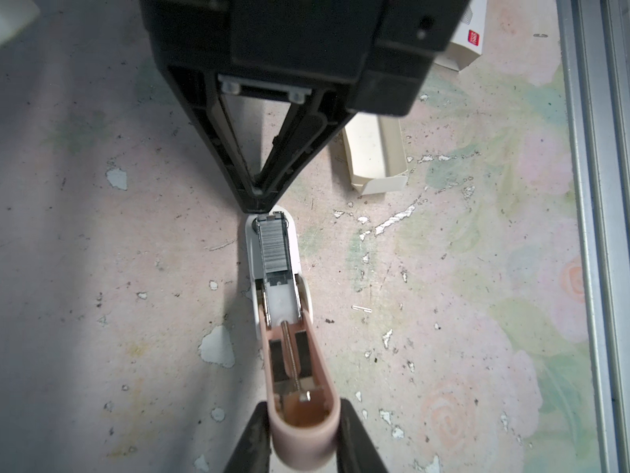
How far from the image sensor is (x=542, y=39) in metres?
0.23

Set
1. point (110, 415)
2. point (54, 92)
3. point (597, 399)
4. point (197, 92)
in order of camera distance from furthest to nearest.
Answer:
point (597, 399)
point (54, 92)
point (110, 415)
point (197, 92)

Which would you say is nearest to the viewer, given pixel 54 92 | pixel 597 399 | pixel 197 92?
pixel 197 92

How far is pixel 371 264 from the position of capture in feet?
0.53

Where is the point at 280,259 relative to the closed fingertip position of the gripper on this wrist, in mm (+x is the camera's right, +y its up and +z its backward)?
(-12, 47, -42)

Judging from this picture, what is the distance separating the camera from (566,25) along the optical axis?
232mm

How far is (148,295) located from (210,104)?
99 mm

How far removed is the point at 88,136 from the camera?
140mm

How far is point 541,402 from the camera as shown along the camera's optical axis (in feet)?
0.57

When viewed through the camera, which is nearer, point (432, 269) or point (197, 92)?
point (197, 92)

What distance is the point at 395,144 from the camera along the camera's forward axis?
175mm

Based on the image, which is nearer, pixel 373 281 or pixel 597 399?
pixel 373 281

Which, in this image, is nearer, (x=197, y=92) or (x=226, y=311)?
(x=197, y=92)

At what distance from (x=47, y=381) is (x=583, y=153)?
0.37m

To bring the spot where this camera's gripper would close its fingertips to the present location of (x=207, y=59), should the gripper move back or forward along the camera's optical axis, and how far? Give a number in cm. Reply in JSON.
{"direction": "back", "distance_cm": 2.1}

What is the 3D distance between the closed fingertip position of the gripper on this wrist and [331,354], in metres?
0.06

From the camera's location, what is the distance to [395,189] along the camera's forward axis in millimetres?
161

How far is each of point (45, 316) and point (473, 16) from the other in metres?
0.30

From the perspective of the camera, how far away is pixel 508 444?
163 mm

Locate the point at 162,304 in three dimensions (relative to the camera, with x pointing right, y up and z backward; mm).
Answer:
(-80, -34, -133)

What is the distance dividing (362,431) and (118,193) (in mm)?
153

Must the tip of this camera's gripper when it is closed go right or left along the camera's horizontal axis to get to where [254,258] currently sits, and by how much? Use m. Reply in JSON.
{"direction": "left", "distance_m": 0.027}

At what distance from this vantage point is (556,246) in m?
0.20

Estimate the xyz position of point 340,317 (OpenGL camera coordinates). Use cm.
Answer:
(1.4, -4.5, -15.3)

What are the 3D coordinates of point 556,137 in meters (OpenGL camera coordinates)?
(0.178, 0.067, -0.212)

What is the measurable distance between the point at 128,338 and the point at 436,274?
0.587 feet
